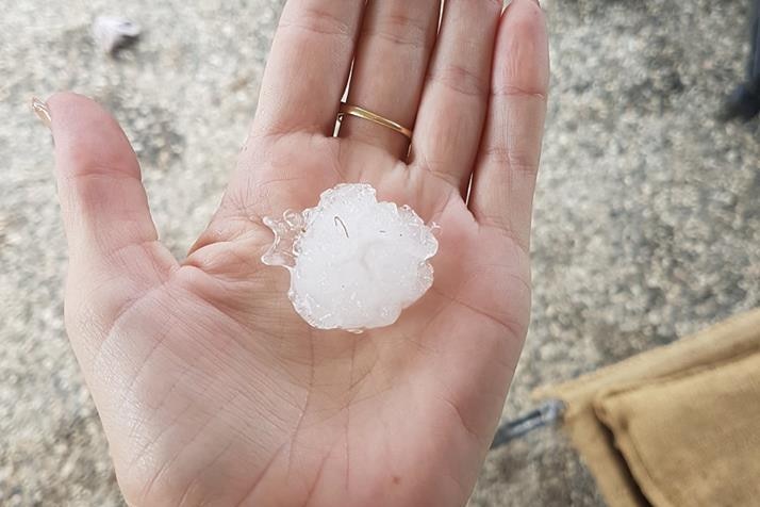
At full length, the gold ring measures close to 19 millimeters.
